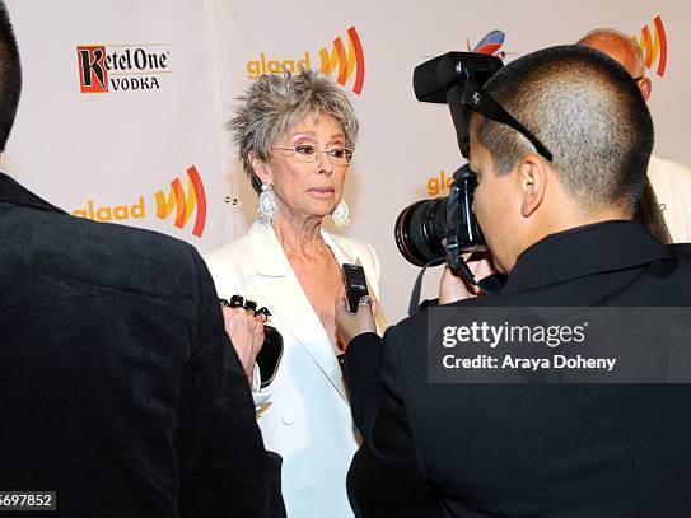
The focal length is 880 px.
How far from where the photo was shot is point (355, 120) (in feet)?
7.30

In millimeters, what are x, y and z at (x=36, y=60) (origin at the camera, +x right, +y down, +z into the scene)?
(-960, -617, 2748)

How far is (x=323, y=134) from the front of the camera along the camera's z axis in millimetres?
2149

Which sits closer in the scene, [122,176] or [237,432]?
[237,432]

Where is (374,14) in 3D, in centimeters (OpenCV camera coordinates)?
(10, -87, 312)

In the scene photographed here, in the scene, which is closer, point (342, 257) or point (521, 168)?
point (521, 168)

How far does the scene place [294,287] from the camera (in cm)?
207

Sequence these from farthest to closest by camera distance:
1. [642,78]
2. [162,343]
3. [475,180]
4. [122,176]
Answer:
[122,176] > [642,78] > [475,180] > [162,343]

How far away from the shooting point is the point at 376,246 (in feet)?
10.4

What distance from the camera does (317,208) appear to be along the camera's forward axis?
7.00 ft

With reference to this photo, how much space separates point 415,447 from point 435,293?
2259 mm

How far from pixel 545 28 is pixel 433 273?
1036mm

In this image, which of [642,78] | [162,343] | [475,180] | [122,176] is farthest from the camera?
[122,176]

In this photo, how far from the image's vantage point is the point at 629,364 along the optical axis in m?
1.05

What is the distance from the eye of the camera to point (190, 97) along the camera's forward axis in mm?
2892

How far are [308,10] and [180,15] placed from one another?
447mm

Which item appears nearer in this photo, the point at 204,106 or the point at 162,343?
the point at 162,343

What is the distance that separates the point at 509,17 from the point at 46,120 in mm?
1711

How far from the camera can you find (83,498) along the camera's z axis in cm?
96

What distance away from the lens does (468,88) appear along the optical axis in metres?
1.17

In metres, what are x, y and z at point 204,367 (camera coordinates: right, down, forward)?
(-0.16, 0.13, 1.03)

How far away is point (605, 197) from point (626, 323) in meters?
0.16

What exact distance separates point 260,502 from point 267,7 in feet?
7.11
